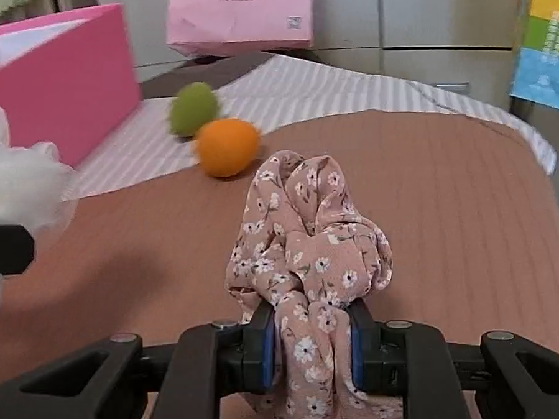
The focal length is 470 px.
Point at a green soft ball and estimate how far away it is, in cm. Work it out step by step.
Position in the image: (196, 105)
Opposite edges: (170, 125), (213, 92)
Span in pixels = sqrt((213 - 170)^2 + (125 - 92)^2) = 54 px
Actual span ≈ 4.5 cm
Distance = focal length * actual span / span in pixels = 470 * 4.5 / 54 = 39.2 cm
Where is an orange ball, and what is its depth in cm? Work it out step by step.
Position in the image: (227, 145)
Opposite edges: (196, 147), (258, 147)
Span in pixels = 258 - 196 = 62 px
Actual span ≈ 4.3 cm
Distance = focal length * actual span / span in pixels = 470 * 4.3 / 62 = 32.6 cm
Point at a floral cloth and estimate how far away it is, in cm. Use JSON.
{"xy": [307, 255], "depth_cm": 13.1}
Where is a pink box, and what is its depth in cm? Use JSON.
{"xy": [61, 75], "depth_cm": 31.8}
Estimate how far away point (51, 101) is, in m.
0.311
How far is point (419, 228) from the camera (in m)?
0.263
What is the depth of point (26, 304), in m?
0.222
